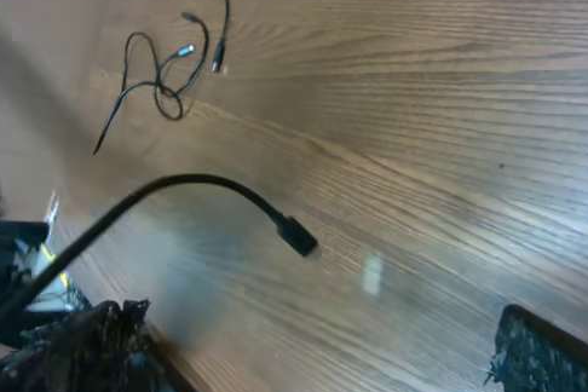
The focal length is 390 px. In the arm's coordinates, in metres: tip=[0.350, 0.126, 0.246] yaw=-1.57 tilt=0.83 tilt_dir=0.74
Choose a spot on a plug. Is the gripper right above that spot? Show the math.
Plug: pixel (296, 241)
Going straight down, the gripper lands at: (518, 266)
Gap right in the image ~ -0.225 m
Gap up in the image ~ 0.017 m
Image right, in the arm's axes = (cos(yaw), sin(yaw)) = (cos(-1.57), sin(-1.57)) = (0.001, -1.000)
Image up, in the arm's axes = (-sin(yaw), cos(yaw)) = (1.000, 0.001)
Move = gap right * image right + gap up * image up = -0.225 * (0.001, -1.000) + 0.017 * (1.000, 0.001) = (0.017, 0.225) m
New position = tip + move = (0.350, 0.126) + (0.017, 0.225) = (0.367, 0.351) m
Length of the move = sqrt(0.017**2 + 0.225**2) = 0.226 m
Lined up (within 0.02 m)? 0.226 >= 0.02, so no
